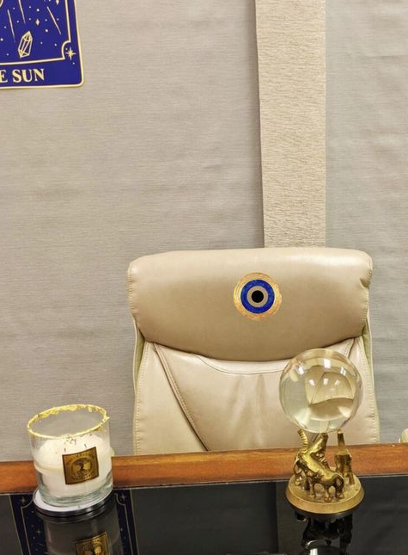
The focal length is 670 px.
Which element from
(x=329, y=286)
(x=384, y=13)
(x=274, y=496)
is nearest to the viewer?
(x=274, y=496)

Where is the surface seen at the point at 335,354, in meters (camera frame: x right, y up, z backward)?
(0.24, -0.14, -1.19)

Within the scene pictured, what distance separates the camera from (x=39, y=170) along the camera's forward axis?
92.6 inches

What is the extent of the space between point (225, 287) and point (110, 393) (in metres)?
0.93

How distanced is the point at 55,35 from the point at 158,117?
41cm

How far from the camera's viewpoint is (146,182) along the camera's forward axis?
2.33 m

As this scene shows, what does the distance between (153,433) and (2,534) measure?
583 millimetres

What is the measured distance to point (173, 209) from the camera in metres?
2.34

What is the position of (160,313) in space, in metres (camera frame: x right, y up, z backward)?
(-0.11, -0.09, -1.69)

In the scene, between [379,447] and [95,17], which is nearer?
[379,447]

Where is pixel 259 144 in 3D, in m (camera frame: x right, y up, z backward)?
(0.19, 0.44, -2.30)

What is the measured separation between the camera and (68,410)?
1.33 meters

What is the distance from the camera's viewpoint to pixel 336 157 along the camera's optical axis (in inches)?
89.9

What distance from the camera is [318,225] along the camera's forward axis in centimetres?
228

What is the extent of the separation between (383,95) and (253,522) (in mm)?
1606

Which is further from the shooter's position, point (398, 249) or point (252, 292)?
point (398, 249)

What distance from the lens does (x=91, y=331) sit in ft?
7.85

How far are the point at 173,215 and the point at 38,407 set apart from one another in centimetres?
85

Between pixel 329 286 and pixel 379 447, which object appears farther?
pixel 329 286

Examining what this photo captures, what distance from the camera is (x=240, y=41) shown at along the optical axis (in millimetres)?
2270

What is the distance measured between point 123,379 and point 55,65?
3.50 feet

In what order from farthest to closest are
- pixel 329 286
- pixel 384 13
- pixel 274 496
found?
pixel 384 13 > pixel 329 286 > pixel 274 496

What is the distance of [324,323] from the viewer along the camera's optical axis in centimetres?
167
